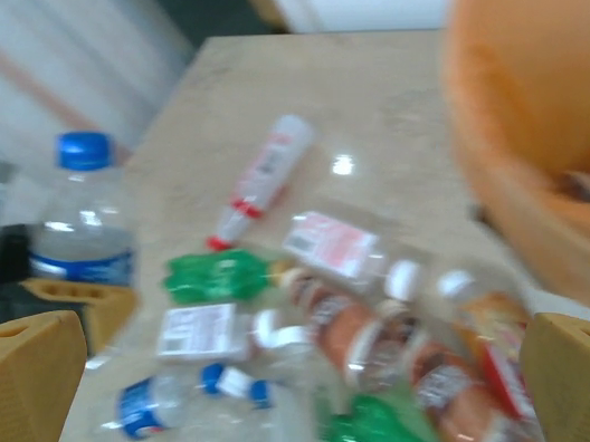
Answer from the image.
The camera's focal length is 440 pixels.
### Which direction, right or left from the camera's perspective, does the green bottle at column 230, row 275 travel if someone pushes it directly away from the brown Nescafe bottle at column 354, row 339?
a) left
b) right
a)

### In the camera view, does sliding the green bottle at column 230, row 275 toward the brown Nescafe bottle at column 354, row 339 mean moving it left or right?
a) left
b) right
b)

